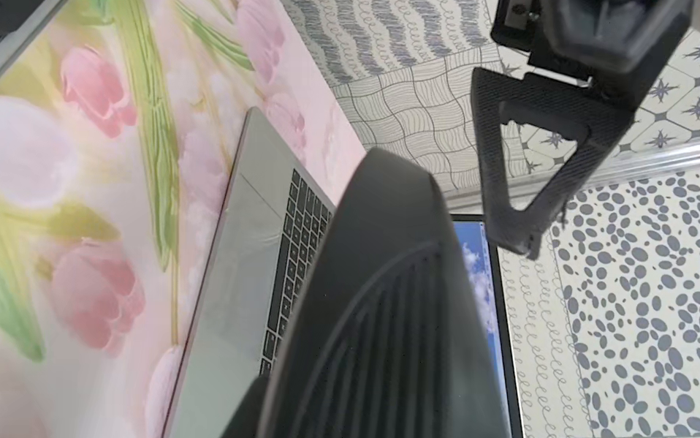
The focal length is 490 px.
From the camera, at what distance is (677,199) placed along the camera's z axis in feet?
2.75

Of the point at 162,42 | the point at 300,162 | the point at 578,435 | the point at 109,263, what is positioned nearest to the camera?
the point at 109,263

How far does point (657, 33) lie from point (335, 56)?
27.82 inches

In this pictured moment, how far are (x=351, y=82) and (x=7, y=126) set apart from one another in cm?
58.1

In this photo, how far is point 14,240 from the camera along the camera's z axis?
284mm

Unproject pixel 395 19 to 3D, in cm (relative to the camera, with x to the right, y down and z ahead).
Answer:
(6.8, -27.9, 69.4)

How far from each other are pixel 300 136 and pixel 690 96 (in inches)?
24.80

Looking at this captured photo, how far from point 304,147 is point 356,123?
0.904 ft

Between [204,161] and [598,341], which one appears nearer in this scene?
[204,161]

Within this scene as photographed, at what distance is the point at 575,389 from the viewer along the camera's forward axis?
30.33 inches

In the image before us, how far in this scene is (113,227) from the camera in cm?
34.6

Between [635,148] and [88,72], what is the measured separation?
0.88 m

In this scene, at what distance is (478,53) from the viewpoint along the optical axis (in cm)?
73.3

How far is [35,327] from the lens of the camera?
0.29m

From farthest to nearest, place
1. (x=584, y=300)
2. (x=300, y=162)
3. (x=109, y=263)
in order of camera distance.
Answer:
(x=584, y=300)
(x=300, y=162)
(x=109, y=263)

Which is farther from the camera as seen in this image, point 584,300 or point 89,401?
point 584,300

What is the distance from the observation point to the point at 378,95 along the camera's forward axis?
0.82 meters

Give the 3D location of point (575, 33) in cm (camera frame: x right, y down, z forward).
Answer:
(4.5, -3.4, 9.2)

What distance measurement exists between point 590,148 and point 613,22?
106 mm

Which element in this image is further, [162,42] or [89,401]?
[162,42]

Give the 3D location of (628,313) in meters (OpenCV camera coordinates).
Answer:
(0.426, 0.126, 0.788)

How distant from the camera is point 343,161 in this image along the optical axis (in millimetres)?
743

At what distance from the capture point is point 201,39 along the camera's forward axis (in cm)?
45.8
